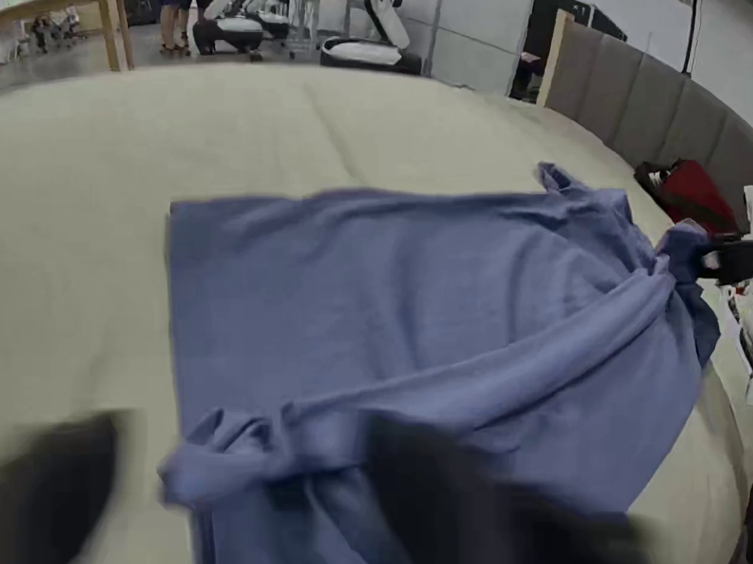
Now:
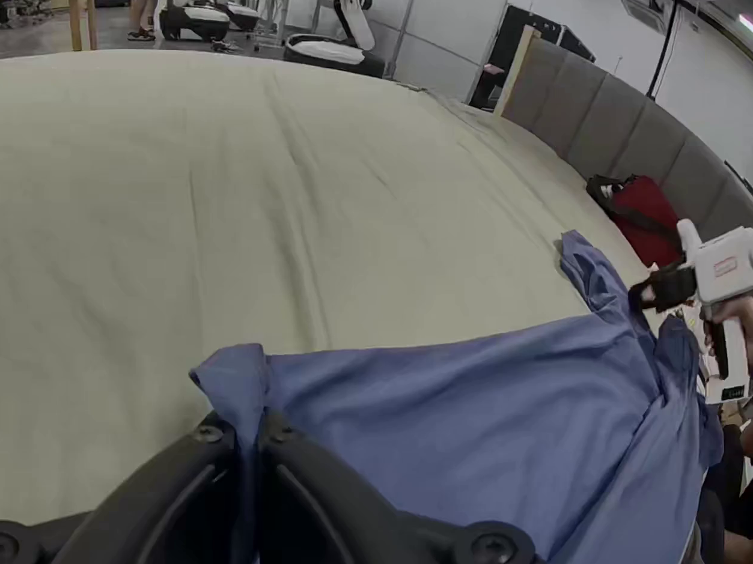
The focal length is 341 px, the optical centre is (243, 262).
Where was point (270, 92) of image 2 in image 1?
[315, 101]
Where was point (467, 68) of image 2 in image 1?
[503, 58]
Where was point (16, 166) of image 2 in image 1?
[67, 192]
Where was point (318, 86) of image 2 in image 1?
[362, 91]
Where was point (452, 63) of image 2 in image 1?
[487, 55]
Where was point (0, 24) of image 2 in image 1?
[37, 49]
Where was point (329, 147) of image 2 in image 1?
[382, 155]
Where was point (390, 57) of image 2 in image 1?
[426, 54]
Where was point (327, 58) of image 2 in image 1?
[364, 60]
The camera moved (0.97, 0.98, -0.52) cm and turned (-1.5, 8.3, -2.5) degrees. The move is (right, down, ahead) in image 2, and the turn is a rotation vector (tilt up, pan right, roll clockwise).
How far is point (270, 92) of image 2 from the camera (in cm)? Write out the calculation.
In image 1: (315, 101)
Lens distortion: too large to triangulate
Depth by eye ~ 50.6 cm
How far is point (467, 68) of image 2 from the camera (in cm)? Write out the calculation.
In image 1: (503, 58)
Lens distortion: too large to triangulate
Depth by eye ~ 202.4 cm
